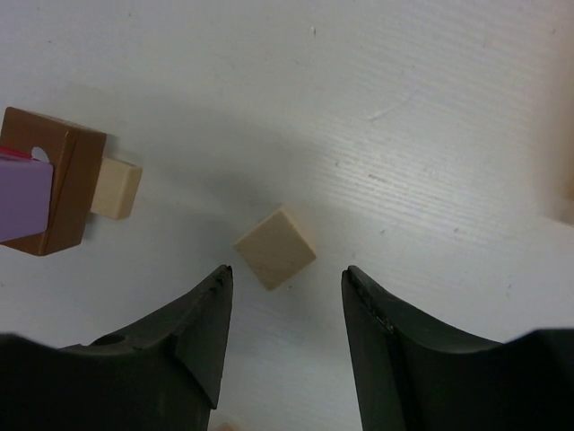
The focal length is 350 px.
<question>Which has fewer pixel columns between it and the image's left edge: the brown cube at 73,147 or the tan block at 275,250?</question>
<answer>the brown cube</answer>
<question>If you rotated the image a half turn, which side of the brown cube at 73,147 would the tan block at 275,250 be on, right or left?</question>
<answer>left</answer>
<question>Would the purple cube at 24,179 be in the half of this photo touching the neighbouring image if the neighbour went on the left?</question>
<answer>yes</answer>
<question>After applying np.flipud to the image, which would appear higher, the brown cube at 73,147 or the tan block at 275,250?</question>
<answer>the tan block</answer>
